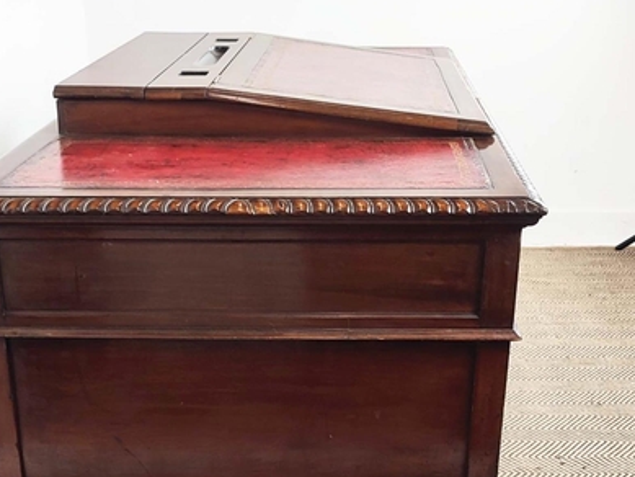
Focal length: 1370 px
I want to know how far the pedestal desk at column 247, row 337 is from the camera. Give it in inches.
64.1 inches
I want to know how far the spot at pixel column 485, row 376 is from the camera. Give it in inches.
64.7 inches
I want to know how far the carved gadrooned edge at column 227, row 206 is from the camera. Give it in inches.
61.6 inches
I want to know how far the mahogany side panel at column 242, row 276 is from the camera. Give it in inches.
63.5 inches
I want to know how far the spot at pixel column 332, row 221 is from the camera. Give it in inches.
61.6 inches
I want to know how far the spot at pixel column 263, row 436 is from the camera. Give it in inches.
67.4 inches
